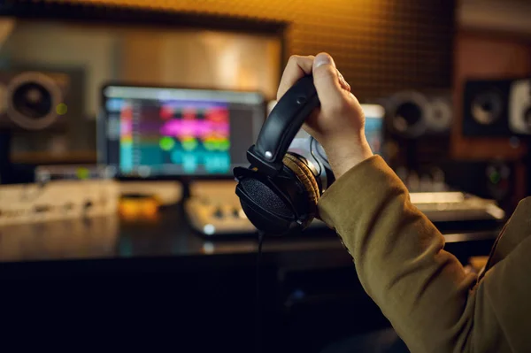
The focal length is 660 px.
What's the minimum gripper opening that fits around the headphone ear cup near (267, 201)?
Maybe 0.082 m.
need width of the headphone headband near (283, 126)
Looks like 0.040 m.
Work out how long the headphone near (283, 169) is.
close to 0.211 m
